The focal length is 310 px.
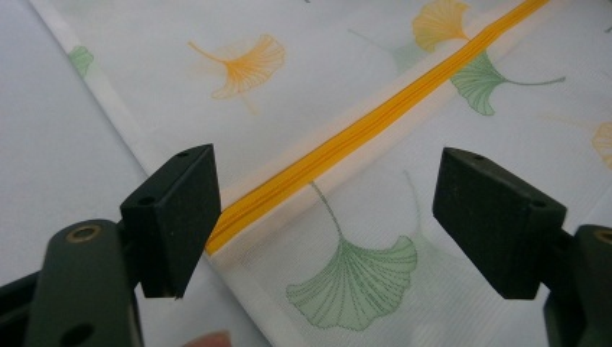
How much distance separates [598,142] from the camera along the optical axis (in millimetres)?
156

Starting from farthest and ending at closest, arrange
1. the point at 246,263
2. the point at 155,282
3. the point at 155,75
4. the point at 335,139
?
the point at 155,75
the point at 335,139
the point at 246,263
the point at 155,282

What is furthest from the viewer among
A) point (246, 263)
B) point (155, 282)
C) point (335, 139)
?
point (335, 139)

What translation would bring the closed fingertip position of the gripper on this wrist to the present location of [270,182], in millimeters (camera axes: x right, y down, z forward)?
(-21, 9, 35)

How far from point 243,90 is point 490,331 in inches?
6.15

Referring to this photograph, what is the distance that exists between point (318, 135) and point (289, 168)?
0.024 metres

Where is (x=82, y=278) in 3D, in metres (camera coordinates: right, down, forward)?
(-0.042, 0.020, 0.059)

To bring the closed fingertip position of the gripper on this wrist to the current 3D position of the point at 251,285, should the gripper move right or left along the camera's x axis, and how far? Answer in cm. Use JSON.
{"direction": "left", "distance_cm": 2.6}

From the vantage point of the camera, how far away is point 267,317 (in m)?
0.115

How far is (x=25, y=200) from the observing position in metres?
0.141

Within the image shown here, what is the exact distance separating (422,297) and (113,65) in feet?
0.663

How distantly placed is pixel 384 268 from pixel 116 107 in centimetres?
15.7

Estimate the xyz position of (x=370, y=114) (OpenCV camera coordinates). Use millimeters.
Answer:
(33, -31, 163)

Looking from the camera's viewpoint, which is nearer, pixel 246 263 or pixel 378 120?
pixel 246 263

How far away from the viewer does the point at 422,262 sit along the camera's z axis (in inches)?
4.98

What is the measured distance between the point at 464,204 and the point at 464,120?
90 mm

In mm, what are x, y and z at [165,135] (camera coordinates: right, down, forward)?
(-71, -19, 157)

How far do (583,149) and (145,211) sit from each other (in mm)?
194

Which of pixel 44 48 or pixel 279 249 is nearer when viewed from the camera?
pixel 279 249

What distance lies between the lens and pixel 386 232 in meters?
0.133

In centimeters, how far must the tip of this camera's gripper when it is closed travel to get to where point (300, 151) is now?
4.5

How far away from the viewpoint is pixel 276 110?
16.4 cm

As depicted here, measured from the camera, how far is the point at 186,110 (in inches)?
6.48

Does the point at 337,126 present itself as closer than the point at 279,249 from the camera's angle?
No

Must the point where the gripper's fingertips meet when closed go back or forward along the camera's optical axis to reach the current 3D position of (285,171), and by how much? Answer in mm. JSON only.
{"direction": "forward", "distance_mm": 38}

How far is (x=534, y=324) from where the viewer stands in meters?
0.114

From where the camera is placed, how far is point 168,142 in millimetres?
154
